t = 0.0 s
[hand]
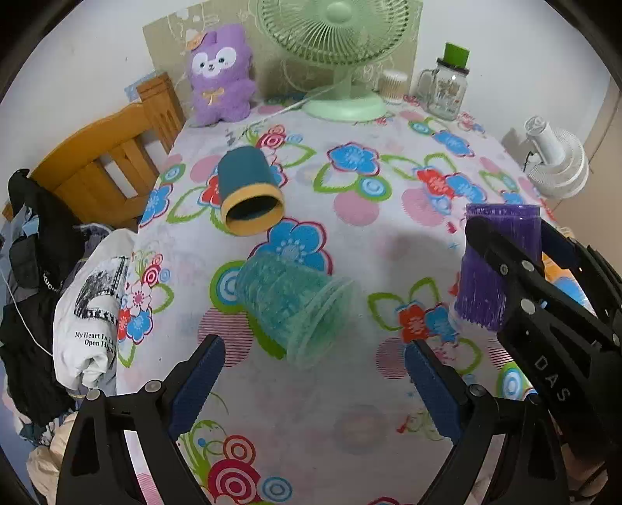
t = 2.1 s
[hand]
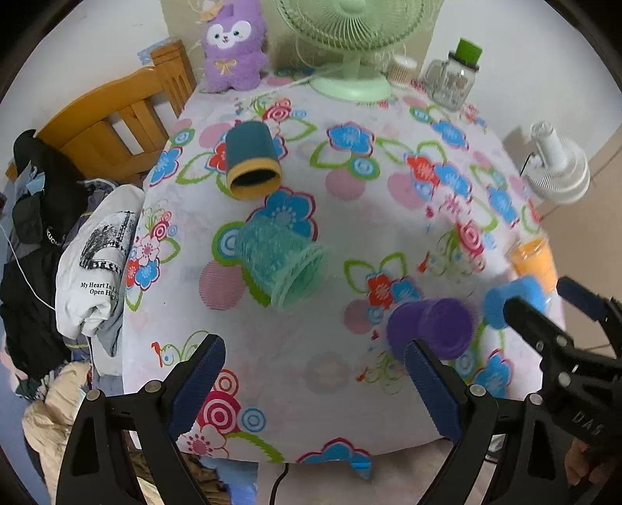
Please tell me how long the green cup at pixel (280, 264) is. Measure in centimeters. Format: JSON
{"value_cm": 9.4}
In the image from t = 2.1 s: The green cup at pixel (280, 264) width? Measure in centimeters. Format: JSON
{"value_cm": 6.1}
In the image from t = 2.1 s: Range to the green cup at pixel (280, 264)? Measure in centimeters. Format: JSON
{"value_cm": 19.5}
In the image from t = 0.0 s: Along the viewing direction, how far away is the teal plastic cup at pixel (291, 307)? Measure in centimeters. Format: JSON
{"value_cm": 15.1}
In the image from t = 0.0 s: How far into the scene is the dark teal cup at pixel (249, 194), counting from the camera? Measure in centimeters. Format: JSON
{"value_cm": 21.3}
